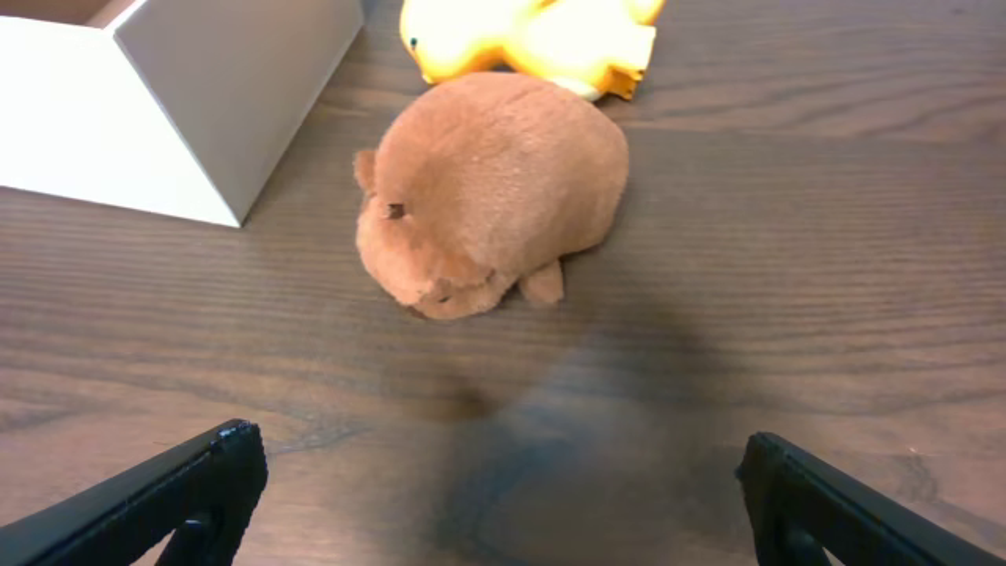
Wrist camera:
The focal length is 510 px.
Q: From the camera, how far is the brown toy located at (x=491, y=178)? Roughly is fine.
A: 17 cm
Q: From the camera, how far is the yellow toy located at (x=574, y=41)? Roughly is fine.
A: 26 cm
Q: Does the brown toy located at (x=491, y=178) have a width larger than 5 cm? Write 1 for yes and 0 for no.
A: 1
Q: Please compute the straight-line distance between the brown toy located at (x=491, y=178) and the yellow toy located at (x=574, y=41). Roughly is fine.
A: 13 cm
